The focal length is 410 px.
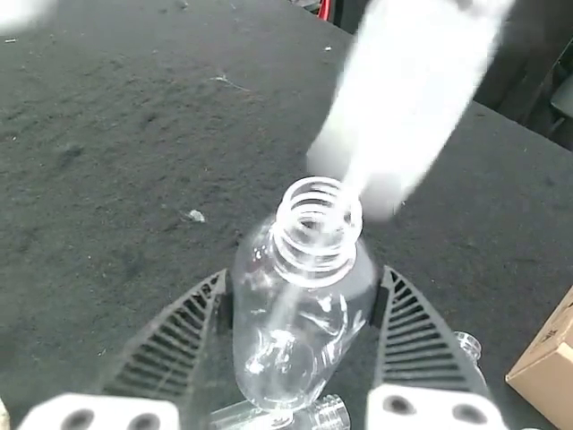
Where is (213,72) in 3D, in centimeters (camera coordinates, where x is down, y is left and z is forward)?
(-13.2, 6.5, 39.1)

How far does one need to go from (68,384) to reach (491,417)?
0.215m

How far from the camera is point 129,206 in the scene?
0.289m

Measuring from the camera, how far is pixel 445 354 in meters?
0.090

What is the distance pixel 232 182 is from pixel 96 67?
186 mm

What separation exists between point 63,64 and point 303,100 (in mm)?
223

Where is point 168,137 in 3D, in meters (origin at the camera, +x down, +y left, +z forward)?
(-0.058, 0.091, 0.331)

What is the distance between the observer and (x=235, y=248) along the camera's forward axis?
27.7 centimetres

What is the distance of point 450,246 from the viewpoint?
0.293m

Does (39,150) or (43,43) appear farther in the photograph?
(43,43)

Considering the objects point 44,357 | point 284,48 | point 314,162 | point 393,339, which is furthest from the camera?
point 284,48

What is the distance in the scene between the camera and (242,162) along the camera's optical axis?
322 mm

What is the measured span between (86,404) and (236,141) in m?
0.276

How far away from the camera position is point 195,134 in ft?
1.098

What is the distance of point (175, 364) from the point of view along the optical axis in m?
0.091

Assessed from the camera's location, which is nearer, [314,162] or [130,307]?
[130,307]

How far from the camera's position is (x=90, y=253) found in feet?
0.868
